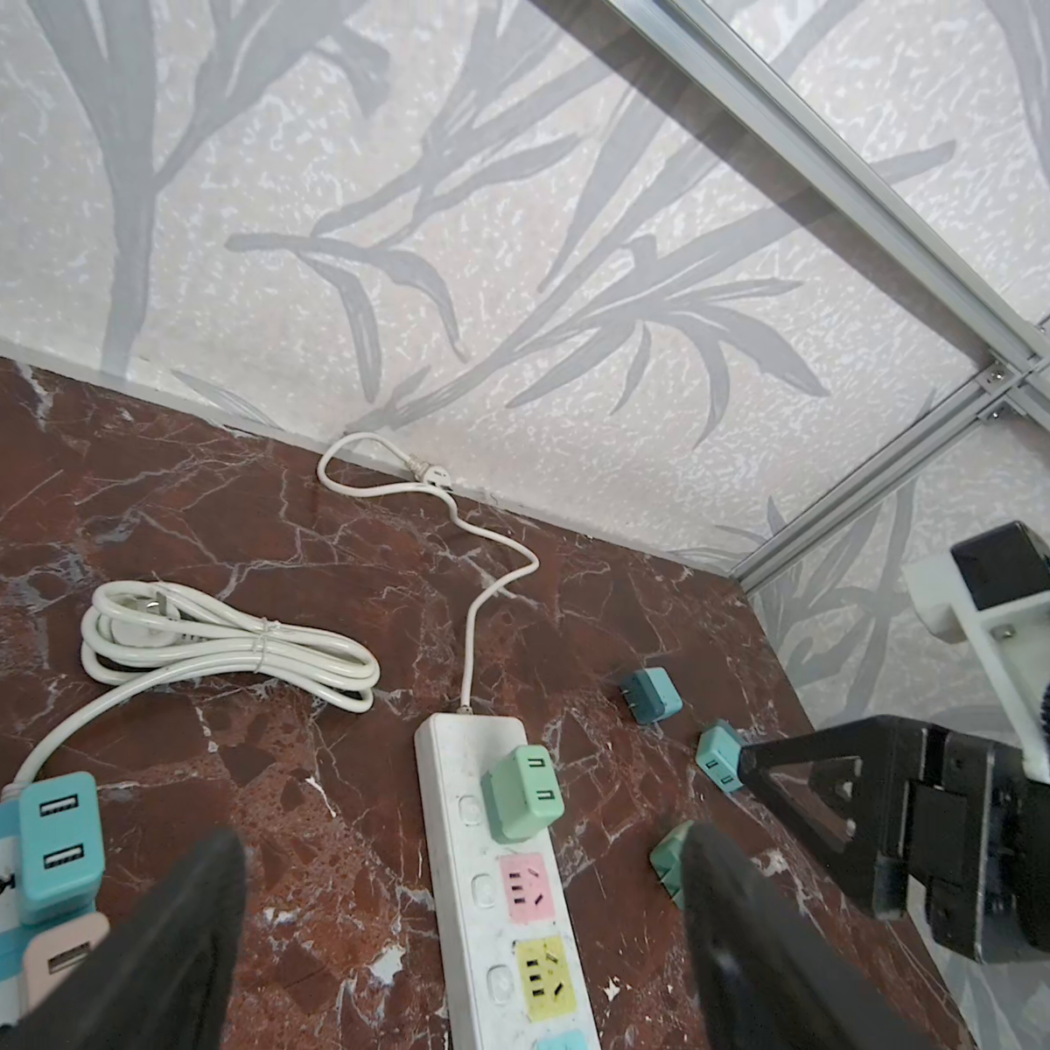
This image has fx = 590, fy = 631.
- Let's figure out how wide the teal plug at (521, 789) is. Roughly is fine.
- ~5 cm
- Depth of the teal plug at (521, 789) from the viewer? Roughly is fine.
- ~35 cm
